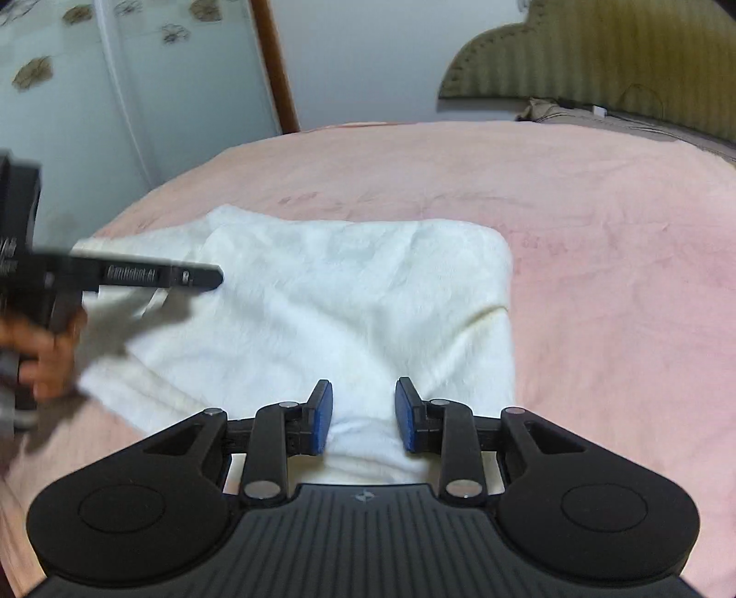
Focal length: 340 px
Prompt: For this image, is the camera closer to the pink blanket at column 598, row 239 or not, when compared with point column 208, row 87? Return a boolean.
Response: true

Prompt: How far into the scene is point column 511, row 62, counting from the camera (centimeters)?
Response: 99.0 cm from the camera.

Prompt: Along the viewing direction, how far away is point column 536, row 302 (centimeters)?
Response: Its depth is about 20.5 cm.

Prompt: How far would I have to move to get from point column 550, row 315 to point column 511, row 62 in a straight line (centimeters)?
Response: roughly 133.0 cm

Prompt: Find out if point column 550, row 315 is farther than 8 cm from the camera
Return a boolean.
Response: true

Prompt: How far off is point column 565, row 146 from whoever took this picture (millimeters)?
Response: 466 mm, roughly.

